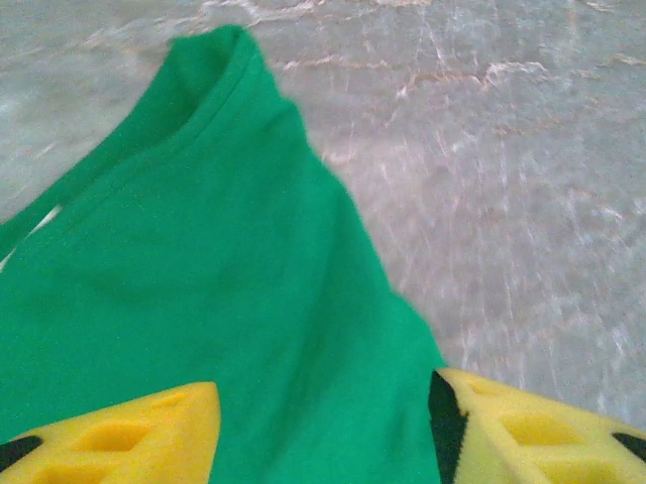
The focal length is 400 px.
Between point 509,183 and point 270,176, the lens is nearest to point 270,176.
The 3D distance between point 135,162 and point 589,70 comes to 23.3 centimetres.
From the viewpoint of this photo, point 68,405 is 14.8 centimetres away.
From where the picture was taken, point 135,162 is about 14.6 centimetres away.
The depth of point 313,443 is 17.3 centimetres.
